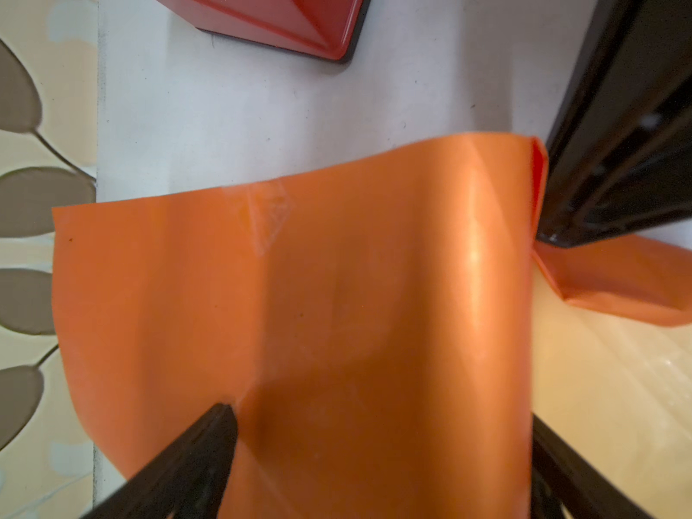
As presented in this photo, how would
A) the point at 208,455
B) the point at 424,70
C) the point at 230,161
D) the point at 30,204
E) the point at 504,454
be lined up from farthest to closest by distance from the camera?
1. the point at 30,204
2. the point at 230,161
3. the point at 424,70
4. the point at 208,455
5. the point at 504,454

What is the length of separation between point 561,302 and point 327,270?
96mm

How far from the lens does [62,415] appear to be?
0.402 metres

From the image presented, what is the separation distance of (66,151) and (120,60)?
12.3 centimetres

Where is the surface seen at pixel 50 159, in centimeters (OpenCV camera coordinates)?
(-33.5, -10.7, 36.3)

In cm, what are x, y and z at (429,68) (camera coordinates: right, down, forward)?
(4.2, -8.9, 14.0)

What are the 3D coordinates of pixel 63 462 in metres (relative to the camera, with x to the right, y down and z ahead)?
(-0.367, 0.248, 0.414)

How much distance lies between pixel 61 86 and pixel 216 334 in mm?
429

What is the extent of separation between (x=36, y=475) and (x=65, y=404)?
0.274 ft

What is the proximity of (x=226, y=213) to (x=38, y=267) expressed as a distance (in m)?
0.403

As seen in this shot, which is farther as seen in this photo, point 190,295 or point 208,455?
point 190,295

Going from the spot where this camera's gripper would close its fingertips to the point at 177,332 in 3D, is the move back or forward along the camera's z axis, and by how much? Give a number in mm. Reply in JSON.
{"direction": "forward", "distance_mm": 24}

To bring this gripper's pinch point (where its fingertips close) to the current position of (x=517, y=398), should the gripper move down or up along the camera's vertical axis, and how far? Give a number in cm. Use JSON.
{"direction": "up", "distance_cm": 2.1}

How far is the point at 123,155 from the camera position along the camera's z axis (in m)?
0.336

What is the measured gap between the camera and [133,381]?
0.441 feet

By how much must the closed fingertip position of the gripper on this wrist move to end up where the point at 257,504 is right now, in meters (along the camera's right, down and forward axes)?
(-0.034, 0.017, -0.006)

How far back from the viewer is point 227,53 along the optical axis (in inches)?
9.05

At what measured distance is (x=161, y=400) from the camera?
0.121 metres

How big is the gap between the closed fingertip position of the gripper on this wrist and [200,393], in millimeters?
61

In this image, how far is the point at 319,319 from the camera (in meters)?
0.088

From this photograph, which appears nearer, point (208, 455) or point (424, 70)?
point (208, 455)

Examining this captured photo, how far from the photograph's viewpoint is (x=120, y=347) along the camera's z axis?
0.465 feet

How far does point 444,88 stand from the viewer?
136 mm

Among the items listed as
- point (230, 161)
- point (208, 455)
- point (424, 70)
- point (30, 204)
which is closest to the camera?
point (208, 455)

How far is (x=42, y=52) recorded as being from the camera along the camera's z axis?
0.346 m

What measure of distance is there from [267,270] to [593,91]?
97 mm
